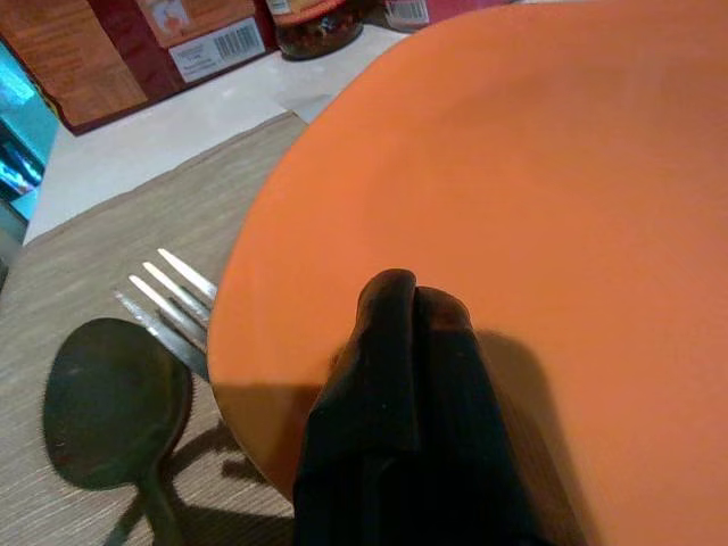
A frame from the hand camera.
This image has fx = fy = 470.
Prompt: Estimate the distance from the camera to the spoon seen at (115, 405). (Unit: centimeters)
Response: 13.3 centimetres

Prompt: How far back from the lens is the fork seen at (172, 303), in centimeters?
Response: 16.1 centimetres

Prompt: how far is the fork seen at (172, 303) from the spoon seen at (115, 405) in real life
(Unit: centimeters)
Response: 4.0 centimetres

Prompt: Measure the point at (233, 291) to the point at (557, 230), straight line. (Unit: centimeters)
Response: 10.1 centimetres

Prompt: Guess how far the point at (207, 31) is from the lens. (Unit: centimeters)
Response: 32.7 centimetres

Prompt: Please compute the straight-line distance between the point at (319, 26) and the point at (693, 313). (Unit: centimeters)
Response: 28.5 centimetres

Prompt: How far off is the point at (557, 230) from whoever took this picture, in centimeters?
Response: 12.8 centimetres

